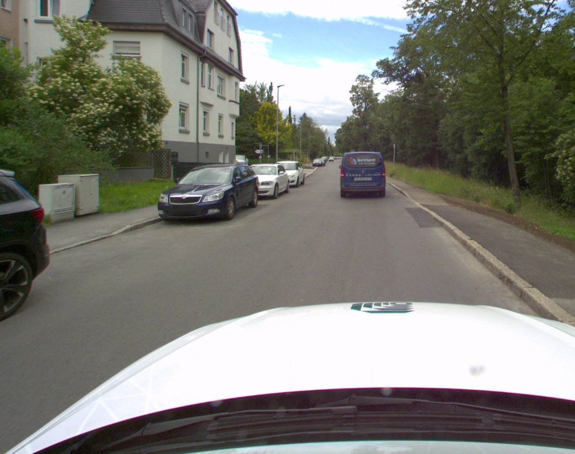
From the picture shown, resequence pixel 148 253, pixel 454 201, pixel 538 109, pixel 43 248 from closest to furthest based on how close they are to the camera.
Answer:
1. pixel 43 248
2. pixel 148 253
3. pixel 454 201
4. pixel 538 109

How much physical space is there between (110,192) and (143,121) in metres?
6.98

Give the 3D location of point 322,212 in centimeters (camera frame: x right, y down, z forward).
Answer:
(108, -42, 1124)

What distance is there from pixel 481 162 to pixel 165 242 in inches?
902

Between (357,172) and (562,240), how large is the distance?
8779 mm

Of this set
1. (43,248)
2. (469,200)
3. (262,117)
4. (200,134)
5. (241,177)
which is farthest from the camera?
(262,117)

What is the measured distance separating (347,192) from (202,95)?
18.2m

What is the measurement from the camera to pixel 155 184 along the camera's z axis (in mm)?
17524

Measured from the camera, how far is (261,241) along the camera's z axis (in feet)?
24.9

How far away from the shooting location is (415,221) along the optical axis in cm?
879

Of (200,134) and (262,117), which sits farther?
(262,117)

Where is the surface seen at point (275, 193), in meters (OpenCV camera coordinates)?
(-0.39, -1.34, 15.61)

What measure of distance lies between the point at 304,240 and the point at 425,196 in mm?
8847

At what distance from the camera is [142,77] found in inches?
747

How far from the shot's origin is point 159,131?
779 inches

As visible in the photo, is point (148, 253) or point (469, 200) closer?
point (148, 253)

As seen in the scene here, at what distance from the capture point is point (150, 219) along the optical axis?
1056 centimetres

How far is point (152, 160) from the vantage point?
76.2 feet

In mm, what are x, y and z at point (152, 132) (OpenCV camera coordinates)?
(-6158, -4482, 19254)

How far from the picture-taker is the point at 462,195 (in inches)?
634

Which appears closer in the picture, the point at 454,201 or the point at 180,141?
the point at 454,201

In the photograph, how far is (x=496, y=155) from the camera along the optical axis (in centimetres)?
2489

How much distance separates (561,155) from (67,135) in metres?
19.3
